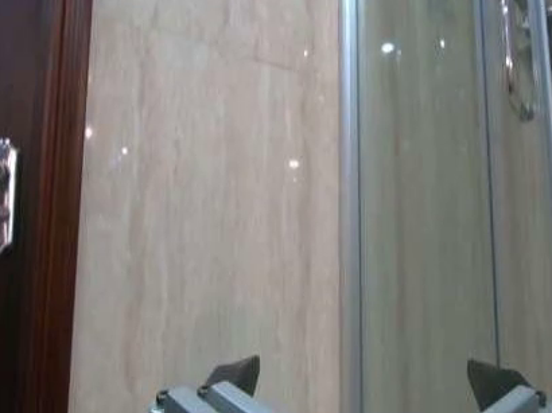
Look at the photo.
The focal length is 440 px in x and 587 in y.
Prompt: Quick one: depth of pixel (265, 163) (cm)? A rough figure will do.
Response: Around 93 centimeters

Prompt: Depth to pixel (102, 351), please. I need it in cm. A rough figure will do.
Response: Around 77 centimeters

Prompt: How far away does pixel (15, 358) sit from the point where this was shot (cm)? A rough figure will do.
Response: Around 78 centimeters

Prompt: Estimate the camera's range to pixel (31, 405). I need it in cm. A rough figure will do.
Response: Around 72 centimeters

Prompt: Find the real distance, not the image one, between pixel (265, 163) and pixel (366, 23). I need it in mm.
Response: Around 367 millimeters

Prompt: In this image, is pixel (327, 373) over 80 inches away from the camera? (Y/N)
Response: N

